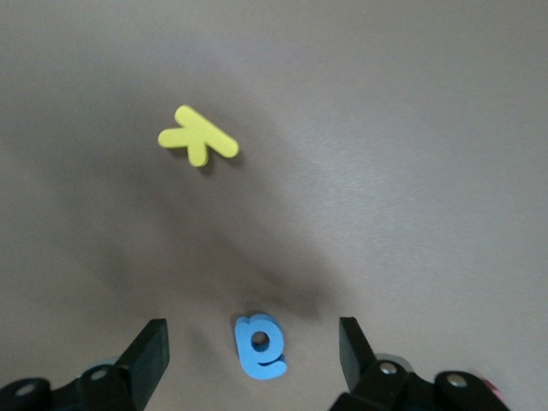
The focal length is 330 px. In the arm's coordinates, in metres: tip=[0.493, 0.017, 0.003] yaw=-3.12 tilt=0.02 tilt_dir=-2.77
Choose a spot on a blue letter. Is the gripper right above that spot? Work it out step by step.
Blue letter: at (259, 345)
Going straight down, the gripper lands at: (254, 324)
Offset right in the picture ≈ 0.003 m
Offset up in the picture ≈ -0.014 m
Picture right, in the arm's axes = (cos(yaw), sin(yaw)) = (cos(-3.12), sin(-3.12)) = (-1.000, -0.022)
Picture up, in the arm's axes = (-sin(yaw), cos(yaw)) = (0.022, -1.000)
Move = offset right · picture right + offset up · picture up = 0.003 · (-1.000, -0.022) + (-0.014) · (0.022, -1.000) = (-0.003, 0.014) m
Target = tip + move = (0.493, 0.017) + (-0.003, 0.014) = (0.490, 0.031) m
Distance to move = √((-0.003)² + 0.014²) = 0.014 m
Lined up (within 0.02 m)? 0.014 < 0.02, so yes
